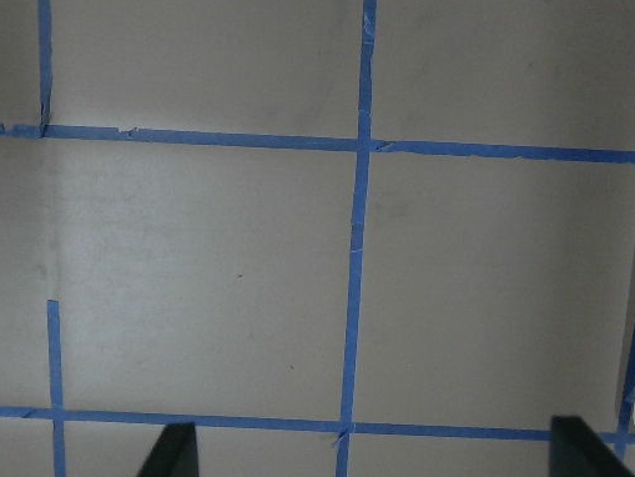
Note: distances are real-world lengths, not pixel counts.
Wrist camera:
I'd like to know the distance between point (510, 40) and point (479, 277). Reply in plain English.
approx 18.7 centimeters
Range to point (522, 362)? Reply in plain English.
Point (522, 362) sits about 49.0 centimeters away.
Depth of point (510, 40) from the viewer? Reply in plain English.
Looks like 43.5 centimeters.
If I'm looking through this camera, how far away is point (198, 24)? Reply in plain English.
The depth is 43.6 centimeters.
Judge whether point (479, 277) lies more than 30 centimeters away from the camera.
yes
